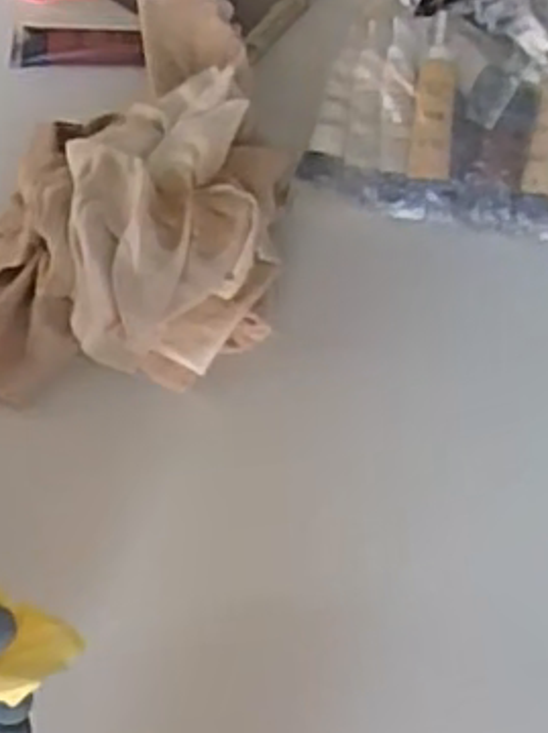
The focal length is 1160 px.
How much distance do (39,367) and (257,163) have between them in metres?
0.16

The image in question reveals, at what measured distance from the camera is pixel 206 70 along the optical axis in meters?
0.66

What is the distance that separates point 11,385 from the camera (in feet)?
1.98

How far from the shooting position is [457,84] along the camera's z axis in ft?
2.10

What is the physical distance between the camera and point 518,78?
631mm

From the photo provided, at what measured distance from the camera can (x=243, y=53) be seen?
0.68 metres

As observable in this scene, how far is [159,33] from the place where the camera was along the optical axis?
27.40 inches

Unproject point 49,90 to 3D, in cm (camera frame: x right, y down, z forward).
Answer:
(-12.6, -15.5, 70.3)

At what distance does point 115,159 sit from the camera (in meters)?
0.62

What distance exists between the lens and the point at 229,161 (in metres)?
0.64

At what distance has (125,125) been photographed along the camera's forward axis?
65.4 centimetres

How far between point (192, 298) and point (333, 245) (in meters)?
0.09

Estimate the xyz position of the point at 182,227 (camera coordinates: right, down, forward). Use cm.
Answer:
(-4.4, -6.8, 59.9)

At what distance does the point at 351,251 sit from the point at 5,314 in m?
0.18

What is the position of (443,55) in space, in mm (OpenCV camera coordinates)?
(93, -166, 641)

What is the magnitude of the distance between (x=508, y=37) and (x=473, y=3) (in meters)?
0.03

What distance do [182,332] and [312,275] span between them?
8.6 cm
